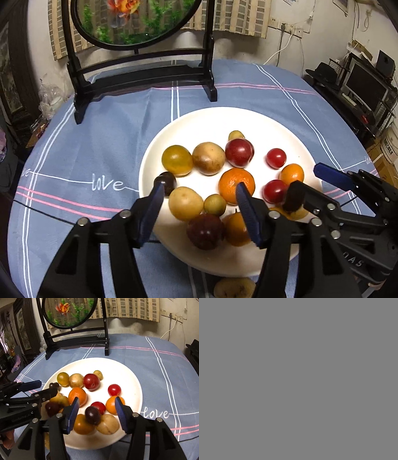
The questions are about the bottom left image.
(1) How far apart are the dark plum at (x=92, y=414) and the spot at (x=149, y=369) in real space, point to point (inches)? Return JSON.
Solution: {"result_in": 9.0}
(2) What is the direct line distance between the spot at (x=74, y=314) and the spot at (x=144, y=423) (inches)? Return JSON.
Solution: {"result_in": 17.3}
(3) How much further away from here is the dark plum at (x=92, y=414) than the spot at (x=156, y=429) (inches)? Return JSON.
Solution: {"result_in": 2.7}
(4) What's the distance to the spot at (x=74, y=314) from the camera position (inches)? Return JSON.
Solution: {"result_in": 11.7}
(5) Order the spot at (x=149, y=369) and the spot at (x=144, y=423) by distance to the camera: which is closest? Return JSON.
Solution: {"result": "spot at (x=144, y=423)"}
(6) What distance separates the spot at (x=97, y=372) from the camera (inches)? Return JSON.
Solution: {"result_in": 9.1}
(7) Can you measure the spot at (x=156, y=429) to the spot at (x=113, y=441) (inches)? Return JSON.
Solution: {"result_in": 3.2}
